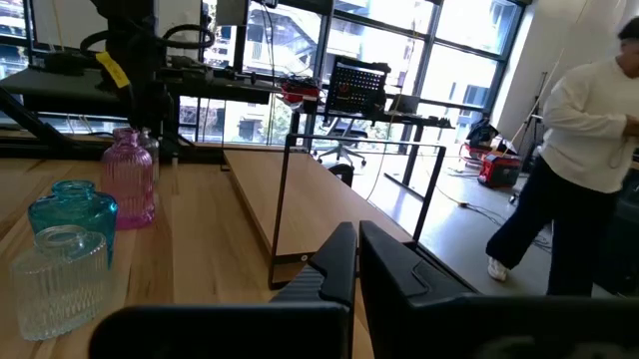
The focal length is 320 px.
Report fingertip-to-teal-blue vase seen at (83, 207) range.
31.5 cm.
Compute the distance between the fingertips and the pink vase seen at (127, 168).
40.4 cm.
